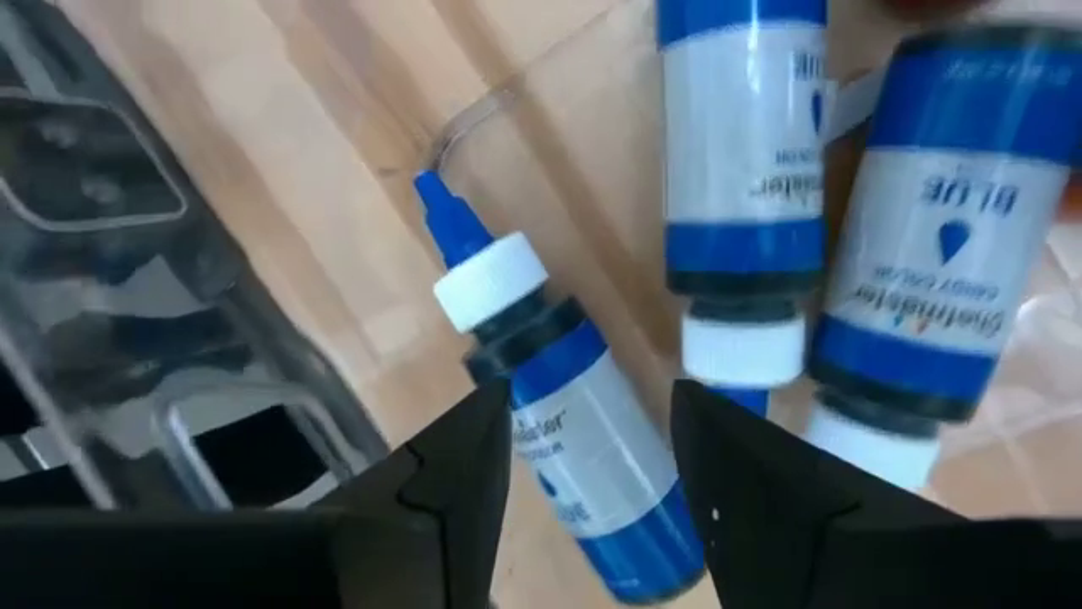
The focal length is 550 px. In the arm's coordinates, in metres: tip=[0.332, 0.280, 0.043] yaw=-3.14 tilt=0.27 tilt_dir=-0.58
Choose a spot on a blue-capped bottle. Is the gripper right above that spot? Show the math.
Blue-capped bottle: pixel (741, 44)
Where the gripper would land: (608, 367)
Error right in the image ≈ 0.024 m
Error up in the image ≈ 0.068 m
Image right, in the arm's axes = (cos(yaw), sin(yaw)) = (cos(-3.14), sin(-3.14)) = (-1.000, -0.002)
Image up, in the arm's axes = (-sin(yaw), cos(yaw)) = (0.002, -1.000)
Move = error right · image right + error up · image up = 0.024 · (-1.000, -0.002) + 0.068 · (0.002, -1.000) = (-0.024, -0.068) m
Target = tip + move = (0.332, 0.280) + (-0.024, -0.068) = (0.308, 0.212) m
Length of the move = √((-0.024)² + (-0.068)²) = 0.072 m
Lined up (within 0.02 m)? 0.072 ≥ 0.02, so no
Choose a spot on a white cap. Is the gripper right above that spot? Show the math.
White cap: pixel (491, 281)
Where the gripper would land: (608, 367)
Error right in the image ≈ -0.027 m
Error up in the image ≈ 0.020 m
Image right, in the arm's axes = (cos(yaw), sin(yaw)) = (cos(-3.14), sin(-3.14)) = (-1.000, -0.002)
Image up, in the arm's axes = (-sin(yaw), cos(yaw)) = (0.002, -1.000)
Move = error right · image right + error up · image up = -0.027 · (-1.000, -0.002) + 0.020 · (0.002, -1.000) = (0.027, -0.020) m
Target = tip + move = (0.332, 0.280) + (0.027, -0.020) = (0.359, 0.260) m
Length of the move = √(0.027² + (-0.020)²) = 0.034 m
Lined up (within 0.02 m)? 0.034 ≥ 0.02, so no
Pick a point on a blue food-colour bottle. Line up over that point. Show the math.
Blue food-colour bottle: pixel (974, 141)
Where the gripper would land: (608, 367)
Error right in the image ≈ 0.065 m
Error up in the image ≈ 0.050 m
Image right, in the arm's axes = (cos(yaw), sin(yaw)) = (cos(-3.14), sin(-3.14)) = (-1.000, -0.002)
Image up, in the arm's axes = (-sin(yaw), cos(yaw)) = (0.002, -1.000)
Move = error right · image right + error up · image up = 0.065 · (-1.000, -0.002) + 0.050 · (0.002, -1.000) = (-0.065, -0.050) m
Target = tip + move = (0.332, 0.280) + (-0.065, -0.050) = (0.267, 0.230) m
Length of the move = √((-0.065)² + (-0.050)²) = 0.082 m
Already lined up (within 0.02 m)? 0.082 ≥ 0.02, so no
